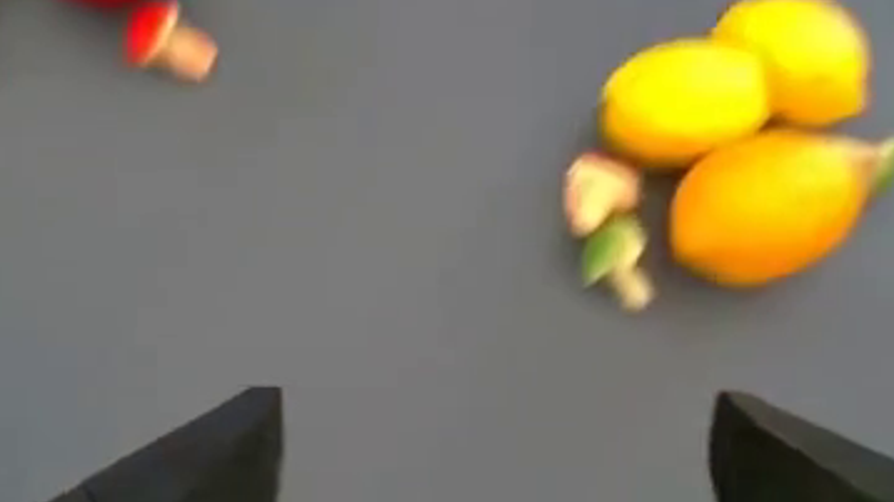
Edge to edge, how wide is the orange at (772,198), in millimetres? Somewhere near 78 millimetres.
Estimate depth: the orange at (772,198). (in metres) 0.30 metres.
